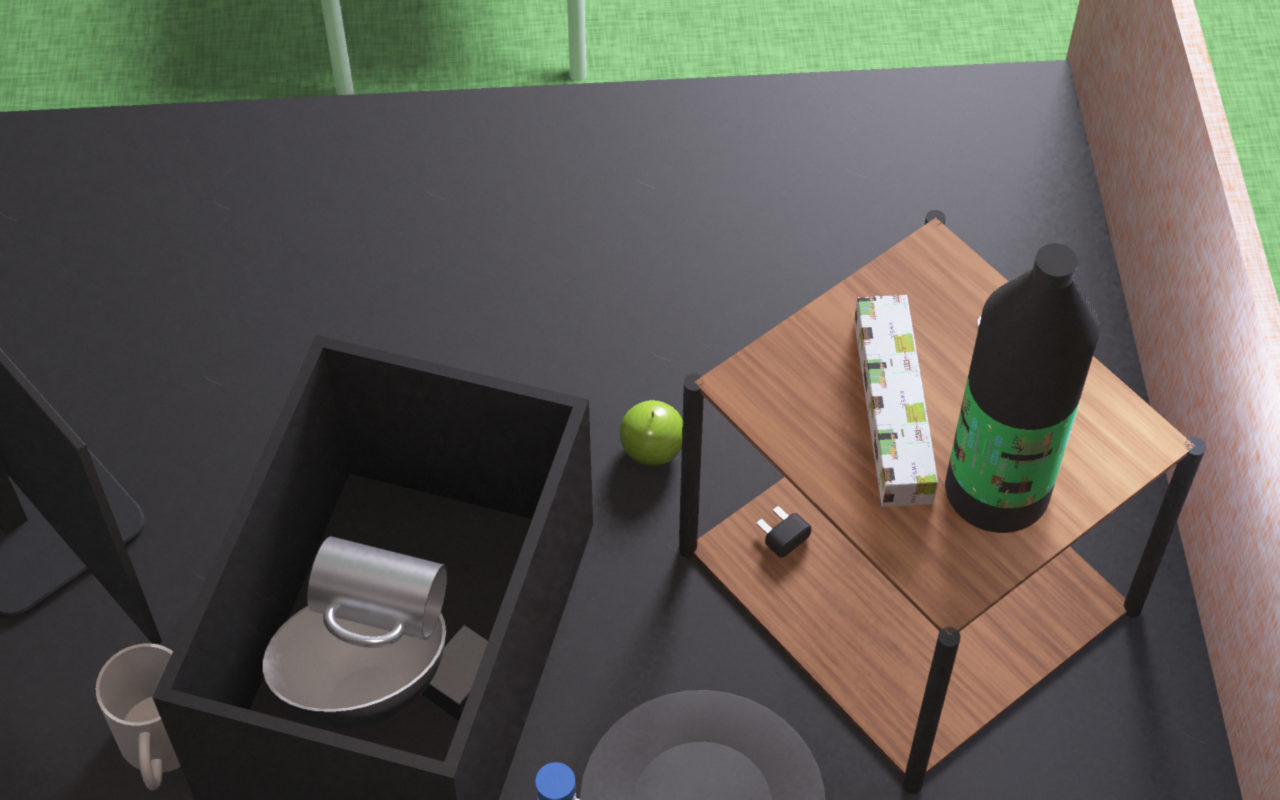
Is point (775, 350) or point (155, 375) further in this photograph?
point (155, 375)

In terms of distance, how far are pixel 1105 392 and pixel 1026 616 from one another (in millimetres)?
291

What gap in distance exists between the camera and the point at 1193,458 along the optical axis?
6.076ft

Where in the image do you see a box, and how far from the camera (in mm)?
(895, 401), 1835 mm

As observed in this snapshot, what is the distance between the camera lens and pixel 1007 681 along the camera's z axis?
2.041 metres

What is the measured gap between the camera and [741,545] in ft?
6.963

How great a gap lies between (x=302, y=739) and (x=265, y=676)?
0.618 feet

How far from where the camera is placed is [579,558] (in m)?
2.109

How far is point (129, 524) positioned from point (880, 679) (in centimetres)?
73.9

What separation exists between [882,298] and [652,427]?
33.3 centimetres

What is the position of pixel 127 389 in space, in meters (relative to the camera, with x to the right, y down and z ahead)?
(-0.522, -0.011, 2.232)

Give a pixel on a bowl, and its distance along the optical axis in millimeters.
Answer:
(348, 671), 2027 millimeters

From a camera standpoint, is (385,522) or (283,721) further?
(385,522)

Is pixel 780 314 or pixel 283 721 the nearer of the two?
pixel 283 721

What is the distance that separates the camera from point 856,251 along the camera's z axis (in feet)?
7.649

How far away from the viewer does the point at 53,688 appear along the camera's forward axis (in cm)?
204.4

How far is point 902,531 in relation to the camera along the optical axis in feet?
5.923

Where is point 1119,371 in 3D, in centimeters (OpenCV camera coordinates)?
(49.1, -2.9, 224.5)

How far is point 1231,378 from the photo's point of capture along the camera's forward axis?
6.392 ft
